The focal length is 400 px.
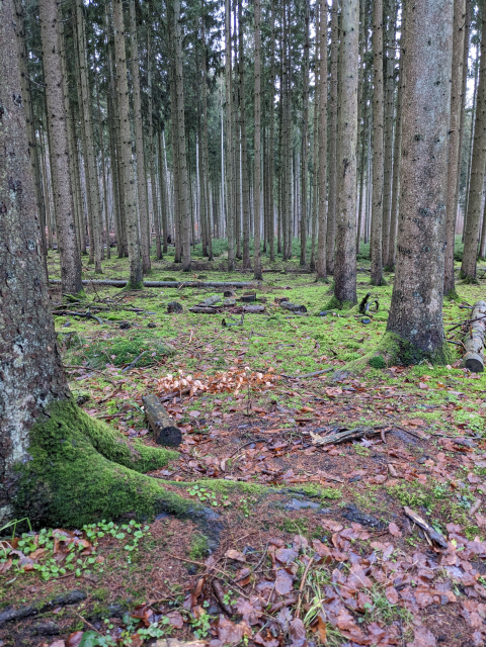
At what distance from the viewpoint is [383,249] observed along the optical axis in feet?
57.3

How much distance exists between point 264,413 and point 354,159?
7.34 m

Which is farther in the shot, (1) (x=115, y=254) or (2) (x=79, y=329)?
(1) (x=115, y=254)

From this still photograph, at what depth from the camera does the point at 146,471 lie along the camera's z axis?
3.45 metres

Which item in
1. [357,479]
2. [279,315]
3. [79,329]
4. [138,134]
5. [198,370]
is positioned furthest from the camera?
[138,134]

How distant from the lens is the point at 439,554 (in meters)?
2.61

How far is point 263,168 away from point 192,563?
30.7 m

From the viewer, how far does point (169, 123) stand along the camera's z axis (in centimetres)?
2359

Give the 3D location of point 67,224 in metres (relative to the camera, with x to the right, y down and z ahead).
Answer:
(-4.74, -2.67, 10.84)

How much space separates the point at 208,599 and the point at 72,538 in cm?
87

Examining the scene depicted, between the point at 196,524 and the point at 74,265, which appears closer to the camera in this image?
the point at 196,524

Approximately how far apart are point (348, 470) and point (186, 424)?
1962mm

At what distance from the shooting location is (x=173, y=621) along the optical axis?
206 cm

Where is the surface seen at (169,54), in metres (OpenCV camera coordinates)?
(-3.49, -12.83, 19.08)

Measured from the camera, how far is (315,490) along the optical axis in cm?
310

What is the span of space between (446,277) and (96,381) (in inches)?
379

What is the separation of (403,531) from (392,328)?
349 cm

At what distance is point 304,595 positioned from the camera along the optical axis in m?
2.27

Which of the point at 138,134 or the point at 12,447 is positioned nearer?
the point at 12,447

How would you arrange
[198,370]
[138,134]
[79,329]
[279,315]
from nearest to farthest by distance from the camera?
[198,370], [79,329], [279,315], [138,134]

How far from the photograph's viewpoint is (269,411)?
15.7ft

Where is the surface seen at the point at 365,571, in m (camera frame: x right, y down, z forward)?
(0.75, 1.52, 2.46)

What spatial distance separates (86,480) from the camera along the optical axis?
2.61 meters
